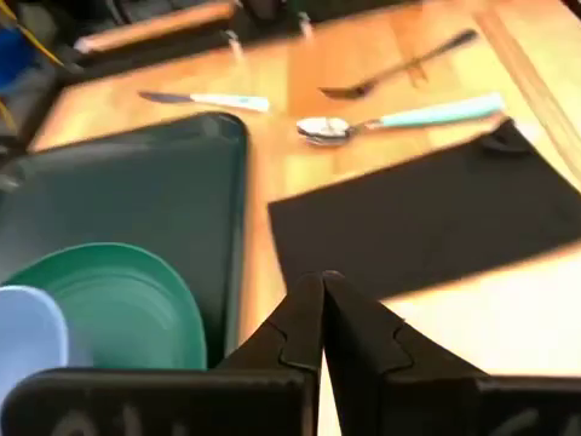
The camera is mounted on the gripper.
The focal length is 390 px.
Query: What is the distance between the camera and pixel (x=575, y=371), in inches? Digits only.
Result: 9.3
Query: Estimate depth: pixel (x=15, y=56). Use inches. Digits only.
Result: 110.1
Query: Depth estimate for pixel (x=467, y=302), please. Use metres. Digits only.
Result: 0.277
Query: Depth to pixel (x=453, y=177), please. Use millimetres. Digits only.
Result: 348
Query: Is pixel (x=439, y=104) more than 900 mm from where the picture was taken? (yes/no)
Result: no
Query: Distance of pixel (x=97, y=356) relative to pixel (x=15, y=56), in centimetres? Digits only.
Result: 339.8
